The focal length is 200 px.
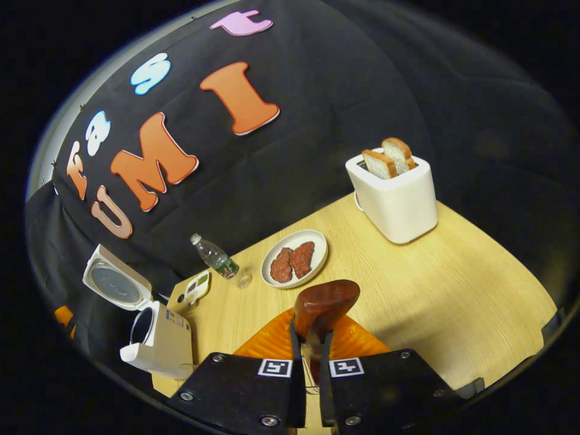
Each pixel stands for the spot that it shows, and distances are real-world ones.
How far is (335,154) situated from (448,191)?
1.639 feet

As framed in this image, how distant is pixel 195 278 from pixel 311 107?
0.873 meters

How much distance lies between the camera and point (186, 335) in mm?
398

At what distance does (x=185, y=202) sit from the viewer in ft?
2.169

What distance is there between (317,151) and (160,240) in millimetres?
797

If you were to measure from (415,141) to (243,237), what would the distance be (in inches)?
31.45

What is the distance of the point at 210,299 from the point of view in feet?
1.873

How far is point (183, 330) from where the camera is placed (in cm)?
40.3

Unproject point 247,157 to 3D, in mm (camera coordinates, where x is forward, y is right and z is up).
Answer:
(594, -142, 221)

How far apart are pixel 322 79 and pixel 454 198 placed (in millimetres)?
705

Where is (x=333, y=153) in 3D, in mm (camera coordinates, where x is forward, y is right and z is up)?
(601, 142, 242)

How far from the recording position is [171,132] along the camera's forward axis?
1.675 feet

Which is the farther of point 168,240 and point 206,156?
point 168,240

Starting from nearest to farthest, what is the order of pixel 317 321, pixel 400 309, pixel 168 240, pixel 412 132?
pixel 317 321 < pixel 400 309 < pixel 412 132 < pixel 168 240

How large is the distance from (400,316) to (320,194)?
52.8 cm

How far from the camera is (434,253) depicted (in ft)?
0.915

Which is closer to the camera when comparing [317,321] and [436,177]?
[317,321]

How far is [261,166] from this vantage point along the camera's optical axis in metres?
0.614

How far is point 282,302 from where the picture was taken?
404 mm

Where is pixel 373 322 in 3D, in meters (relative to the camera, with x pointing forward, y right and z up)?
(0.246, 0.129, -0.193)

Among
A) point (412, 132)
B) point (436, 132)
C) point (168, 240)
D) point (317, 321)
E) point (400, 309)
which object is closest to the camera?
point (317, 321)

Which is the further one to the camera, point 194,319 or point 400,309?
point 194,319

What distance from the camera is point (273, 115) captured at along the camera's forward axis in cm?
52.4
